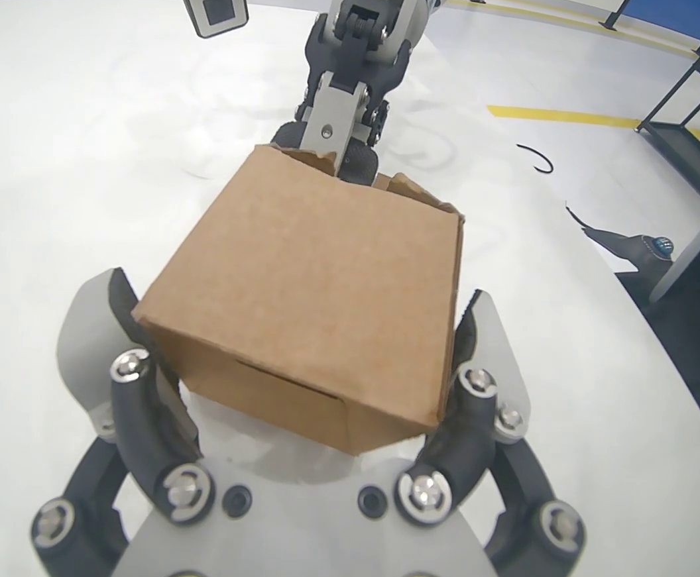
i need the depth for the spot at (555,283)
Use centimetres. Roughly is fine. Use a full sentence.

The camera is separated from the spot at (555,283) by 23 centimetres.

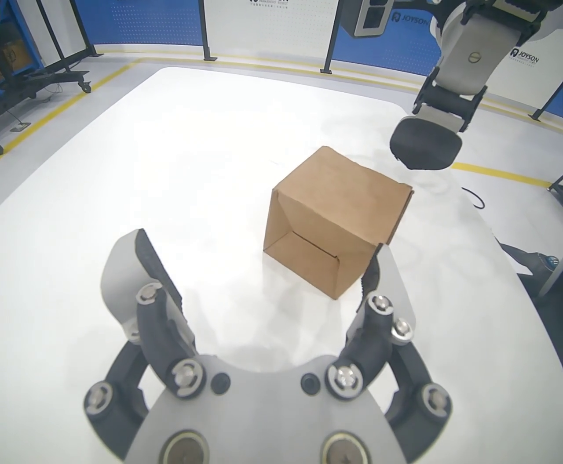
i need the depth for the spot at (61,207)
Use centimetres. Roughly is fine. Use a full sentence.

The camera is separated from the spot at (61,207) by 21 centimetres.

